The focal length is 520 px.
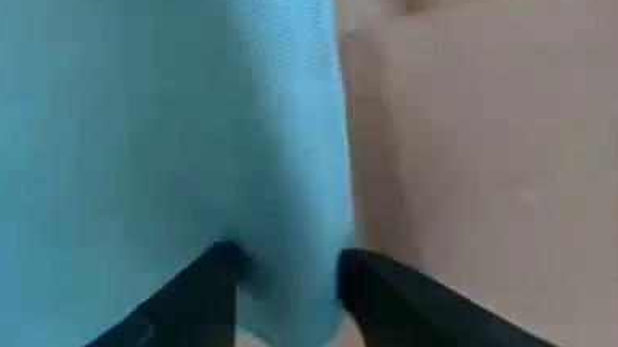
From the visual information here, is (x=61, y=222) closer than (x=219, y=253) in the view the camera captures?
No

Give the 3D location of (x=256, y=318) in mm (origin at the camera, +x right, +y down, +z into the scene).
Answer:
(-12, 32, 115)

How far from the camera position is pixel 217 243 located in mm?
103

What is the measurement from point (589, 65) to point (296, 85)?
0.153ft

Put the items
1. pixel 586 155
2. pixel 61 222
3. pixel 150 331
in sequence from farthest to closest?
pixel 61 222, pixel 586 155, pixel 150 331

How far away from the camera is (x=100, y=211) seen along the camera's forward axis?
11.7 centimetres

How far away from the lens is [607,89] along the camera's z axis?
8.6 cm

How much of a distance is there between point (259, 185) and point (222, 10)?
0.034 m

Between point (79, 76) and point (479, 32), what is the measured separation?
0.260 ft

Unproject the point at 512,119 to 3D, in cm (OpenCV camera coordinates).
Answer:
(3.3, -0.9, 9.0)

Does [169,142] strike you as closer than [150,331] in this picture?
No

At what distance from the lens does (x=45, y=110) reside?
0.111m

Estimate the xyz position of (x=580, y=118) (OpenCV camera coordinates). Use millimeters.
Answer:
(43, -9, 88)

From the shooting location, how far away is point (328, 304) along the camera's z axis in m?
0.109

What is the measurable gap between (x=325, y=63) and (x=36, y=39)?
6.4cm

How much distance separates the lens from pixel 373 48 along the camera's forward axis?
92 mm

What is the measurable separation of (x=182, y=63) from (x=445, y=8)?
4.9cm

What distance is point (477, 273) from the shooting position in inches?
3.94

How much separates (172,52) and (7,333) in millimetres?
97

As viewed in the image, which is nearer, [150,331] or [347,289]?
[150,331]

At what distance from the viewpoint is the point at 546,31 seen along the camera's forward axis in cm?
8.5

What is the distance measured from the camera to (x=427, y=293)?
3.23 inches

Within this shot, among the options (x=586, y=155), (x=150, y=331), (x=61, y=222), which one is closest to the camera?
(x=150, y=331)
